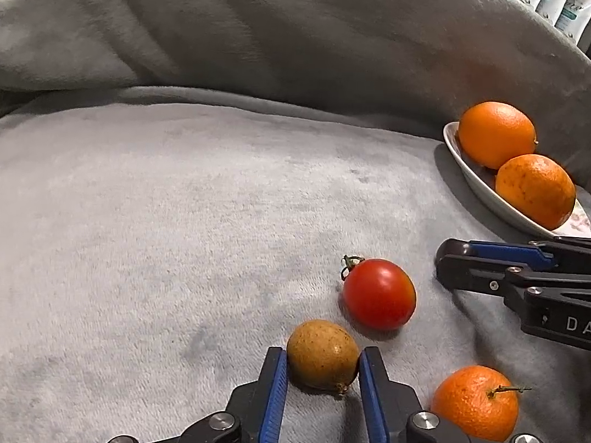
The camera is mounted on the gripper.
[request] How broad is the red tomato located at (377,290) in mm? A rough figure will do. Spell it out.
[reply] Thirty-two millimetres.
[request] In terms of depth, which comes first from the camera: the brown speckled fruit located at (322,352) or the red tomato located at (377,290)?
[reply] The brown speckled fruit.
[request] Please determine how far apart the red tomato located at (377,290) and the brown speckled fruit located at (322,352) are. Report lengths in mm. A rough figure will do. Spell it out.
[reply] Thirty-nine millimetres.
